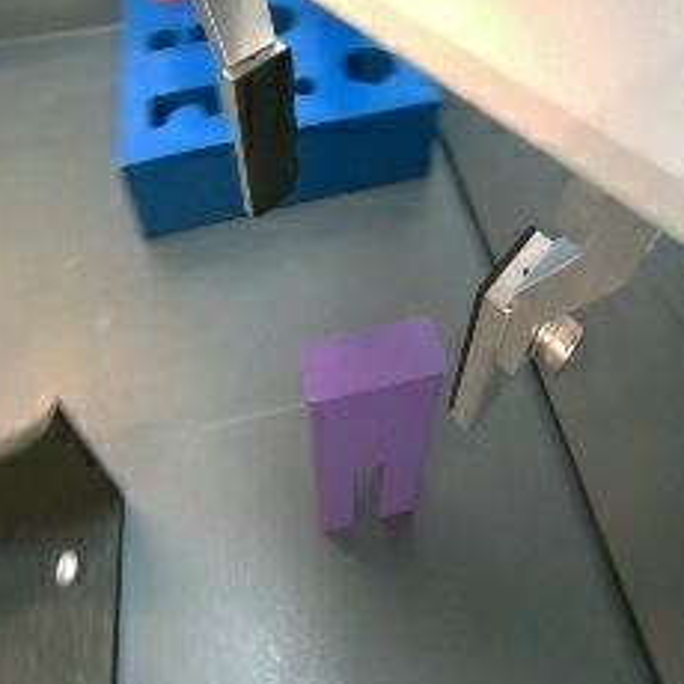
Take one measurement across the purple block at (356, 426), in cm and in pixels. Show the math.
Physical span ≈ 5.2 cm
Edges: (309, 432), (433, 418)
Span in the image = sqrt((433 - 309)^2 + (432 - 418)^2) = 125 px
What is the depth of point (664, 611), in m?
0.214
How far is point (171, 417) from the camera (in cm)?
28.0
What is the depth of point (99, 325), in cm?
31.1
